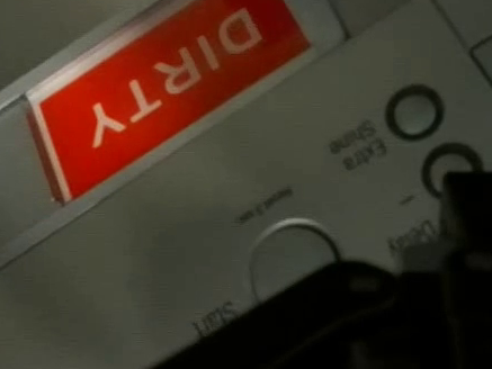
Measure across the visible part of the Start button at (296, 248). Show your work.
Real size: about 2.0 cm
Edge pixels: (249, 274), (325, 233)
Apparent size = sqrt((325 - 249)^2 + (274 - 233)^2) = 86 px
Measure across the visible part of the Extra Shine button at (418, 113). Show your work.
Real size: about 1.3 cm
Edge pixels: (385, 113), (443, 113)
Apparent size = 443 - 385 = 58 px
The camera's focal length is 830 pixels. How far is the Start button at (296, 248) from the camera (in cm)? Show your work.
Depth = focal length * real size / apparent size = 830 * 2.0 / 86 = 19.3 cm
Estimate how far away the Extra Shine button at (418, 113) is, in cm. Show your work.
Depth = focal length * real size / apparent size = 830 * 1.3 / 58 = 18.6 cm
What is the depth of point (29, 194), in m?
0.220
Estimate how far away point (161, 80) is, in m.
0.222
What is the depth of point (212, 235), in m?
0.193
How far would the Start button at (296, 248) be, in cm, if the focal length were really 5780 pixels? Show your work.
Depth = focal length * real size / apparent size = 5780 * 2.0 / 86 = 134.4 cm
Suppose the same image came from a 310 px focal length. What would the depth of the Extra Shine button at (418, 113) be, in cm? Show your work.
Depth = focal length * real size / apparent size = 310 * 1.3 / 58 = 6.9 cm
